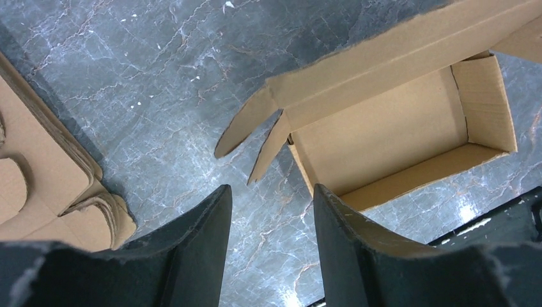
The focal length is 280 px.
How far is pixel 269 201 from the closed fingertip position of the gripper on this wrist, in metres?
0.15

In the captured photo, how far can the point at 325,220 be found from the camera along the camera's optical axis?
10.5 centimetres

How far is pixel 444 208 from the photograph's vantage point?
1.056 feet

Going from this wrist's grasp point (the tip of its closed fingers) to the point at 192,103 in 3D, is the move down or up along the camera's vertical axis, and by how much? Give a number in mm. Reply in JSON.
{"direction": "up", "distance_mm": 67}

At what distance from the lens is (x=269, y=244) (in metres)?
0.31

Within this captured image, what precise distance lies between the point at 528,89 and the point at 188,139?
370 mm

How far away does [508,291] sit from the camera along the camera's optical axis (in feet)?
0.10

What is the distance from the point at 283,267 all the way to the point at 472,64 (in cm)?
27.5

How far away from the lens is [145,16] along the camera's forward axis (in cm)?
24.5

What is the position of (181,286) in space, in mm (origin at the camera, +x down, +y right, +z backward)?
(33, -24, -69)

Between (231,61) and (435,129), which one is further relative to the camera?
(435,129)

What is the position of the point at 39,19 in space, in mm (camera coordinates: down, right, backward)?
(-116, -204, -237)

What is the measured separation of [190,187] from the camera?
0.28 m

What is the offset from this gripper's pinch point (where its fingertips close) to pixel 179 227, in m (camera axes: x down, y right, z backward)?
(0.005, -0.029, 0.061)

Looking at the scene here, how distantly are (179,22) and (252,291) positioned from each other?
293 mm

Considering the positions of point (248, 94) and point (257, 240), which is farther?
point (257, 240)

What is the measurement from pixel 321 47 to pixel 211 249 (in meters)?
0.23

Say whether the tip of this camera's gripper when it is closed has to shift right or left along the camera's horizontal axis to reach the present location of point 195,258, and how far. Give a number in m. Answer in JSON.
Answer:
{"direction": "left", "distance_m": 0.021}

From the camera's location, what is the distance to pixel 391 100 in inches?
10.84

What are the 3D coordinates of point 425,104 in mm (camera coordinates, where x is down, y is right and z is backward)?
(-50, 152, -278)

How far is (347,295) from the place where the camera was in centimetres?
7.4

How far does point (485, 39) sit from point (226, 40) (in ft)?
0.66

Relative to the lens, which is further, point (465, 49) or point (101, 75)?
point (101, 75)

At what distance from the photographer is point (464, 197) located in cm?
32.2

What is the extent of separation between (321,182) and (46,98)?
275 millimetres
